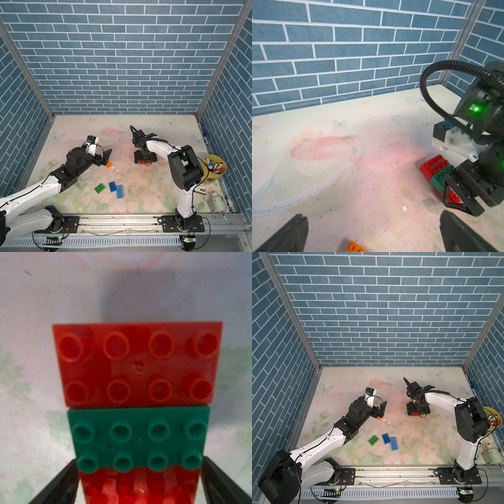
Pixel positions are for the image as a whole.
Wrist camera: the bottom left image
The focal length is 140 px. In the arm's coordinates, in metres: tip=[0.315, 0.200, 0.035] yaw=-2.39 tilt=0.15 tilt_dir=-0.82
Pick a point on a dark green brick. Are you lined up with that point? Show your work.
Dark green brick: pixel (137, 437)
Spot straight below the gripper: (137, 463)
Offset right in the image ≈ 0.000 m
Offset up in the image ≈ 0.034 m
Image right, in the arm's axes = (cos(yaw), sin(yaw)) = (cos(-2.39), sin(-2.39)) = (-0.731, -0.683)
Image up, in the arm's axes = (-sin(yaw), cos(yaw)) = (0.683, -0.731)
Move = offset right * image right + offset up * image up = 0.000 * (-0.731, -0.683) + 0.034 * (0.683, -0.731) = (0.023, -0.025) m
New position = tip + move = (0.315, 0.200) + (0.023, -0.025) = (0.338, 0.175) m
Length of the move = sqrt(0.023^2 + (-0.025)^2) = 0.034 m
Lined up (within 0.02 m)? 0.034 >= 0.02, so no
